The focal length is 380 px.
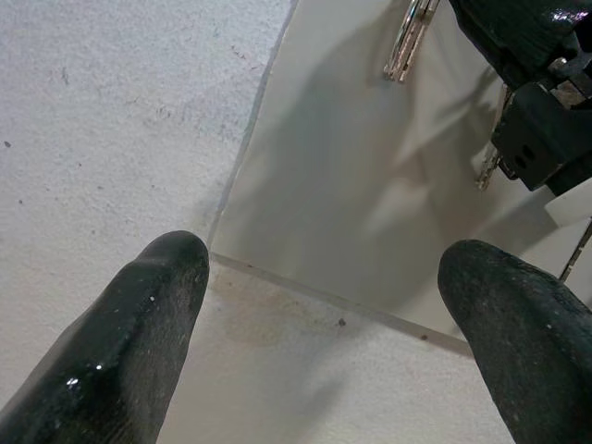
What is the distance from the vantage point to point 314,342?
0.229 meters

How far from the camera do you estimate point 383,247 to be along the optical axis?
0.205 meters

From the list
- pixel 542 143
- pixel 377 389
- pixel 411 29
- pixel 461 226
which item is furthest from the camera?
pixel 377 389

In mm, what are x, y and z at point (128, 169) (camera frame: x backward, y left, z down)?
(-196, 91, -28)

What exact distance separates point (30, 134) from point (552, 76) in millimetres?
227

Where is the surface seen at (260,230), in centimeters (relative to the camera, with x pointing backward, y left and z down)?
(-20.5, 2.2, 0.5)

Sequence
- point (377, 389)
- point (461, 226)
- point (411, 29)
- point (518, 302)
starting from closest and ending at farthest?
point (518, 302), point (411, 29), point (461, 226), point (377, 389)

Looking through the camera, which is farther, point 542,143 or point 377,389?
point 377,389

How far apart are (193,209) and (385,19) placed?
0.132m

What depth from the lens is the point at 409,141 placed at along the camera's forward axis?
0.609ft

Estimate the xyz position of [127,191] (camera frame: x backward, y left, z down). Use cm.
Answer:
(-20.0, 9.3, -1.7)

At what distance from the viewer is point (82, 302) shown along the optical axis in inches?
8.83

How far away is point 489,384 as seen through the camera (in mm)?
82

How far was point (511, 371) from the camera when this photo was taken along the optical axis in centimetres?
7.3

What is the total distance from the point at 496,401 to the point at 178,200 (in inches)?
6.68

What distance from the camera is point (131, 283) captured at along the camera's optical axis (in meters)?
0.070

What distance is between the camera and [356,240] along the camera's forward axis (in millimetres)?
205

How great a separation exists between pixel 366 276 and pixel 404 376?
7.7cm

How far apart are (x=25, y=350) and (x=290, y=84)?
0.763 feet

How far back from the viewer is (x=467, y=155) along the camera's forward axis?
0.612 ft

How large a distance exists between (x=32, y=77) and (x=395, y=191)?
0.189 metres

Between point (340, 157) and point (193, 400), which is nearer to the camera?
point (340, 157)

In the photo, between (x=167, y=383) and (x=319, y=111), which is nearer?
(x=167, y=383)
